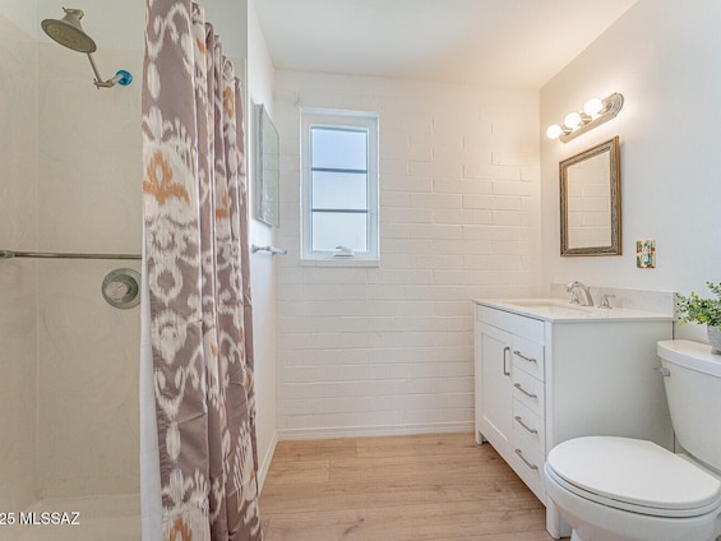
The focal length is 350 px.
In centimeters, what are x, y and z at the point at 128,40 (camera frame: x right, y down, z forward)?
(-99, -98, 153)

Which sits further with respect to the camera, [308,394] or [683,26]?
[308,394]

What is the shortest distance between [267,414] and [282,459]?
284 mm

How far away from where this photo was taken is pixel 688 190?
1.33 m

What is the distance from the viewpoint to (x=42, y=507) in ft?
4.93

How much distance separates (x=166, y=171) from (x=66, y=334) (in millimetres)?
1120

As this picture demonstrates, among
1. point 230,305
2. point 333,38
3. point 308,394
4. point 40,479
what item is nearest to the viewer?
point 230,305

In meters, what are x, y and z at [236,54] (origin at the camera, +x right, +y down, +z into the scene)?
(-0.54, -0.95, 1.56)

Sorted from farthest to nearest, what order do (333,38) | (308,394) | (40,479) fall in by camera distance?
(308,394) → (333,38) → (40,479)

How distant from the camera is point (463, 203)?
87.8 inches

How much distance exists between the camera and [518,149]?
2.27m

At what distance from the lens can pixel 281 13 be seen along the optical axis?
1695 millimetres

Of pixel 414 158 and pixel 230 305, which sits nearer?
pixel 230 305

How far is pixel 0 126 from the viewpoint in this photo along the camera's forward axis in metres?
1.36

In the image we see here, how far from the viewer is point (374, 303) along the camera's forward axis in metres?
2.21

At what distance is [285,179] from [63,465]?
173cm

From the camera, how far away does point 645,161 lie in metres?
1.52

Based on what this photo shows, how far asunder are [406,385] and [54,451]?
1.75 m

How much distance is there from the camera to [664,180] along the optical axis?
1.43 metres

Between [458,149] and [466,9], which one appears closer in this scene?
[466,9]

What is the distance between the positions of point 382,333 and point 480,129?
4.82ft

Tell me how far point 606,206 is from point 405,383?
1.52 m

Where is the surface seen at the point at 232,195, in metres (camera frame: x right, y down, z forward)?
(-0.45, -0.26, 1.26)
